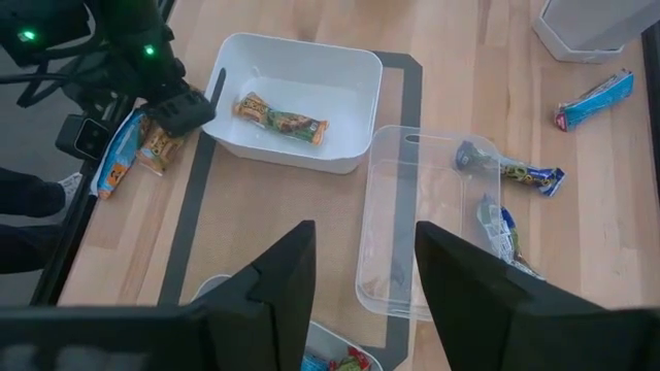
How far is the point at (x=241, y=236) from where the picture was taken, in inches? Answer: About 16.5 in.
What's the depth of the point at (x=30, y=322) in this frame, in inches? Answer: I'd say 1.4 in.
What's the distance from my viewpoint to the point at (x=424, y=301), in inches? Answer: Maybe 15.6 in.
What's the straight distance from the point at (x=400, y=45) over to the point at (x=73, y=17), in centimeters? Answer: Estimated: 39.3 cm.
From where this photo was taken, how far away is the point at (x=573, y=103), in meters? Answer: Approximately 0.442 m.
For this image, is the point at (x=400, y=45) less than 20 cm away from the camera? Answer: no
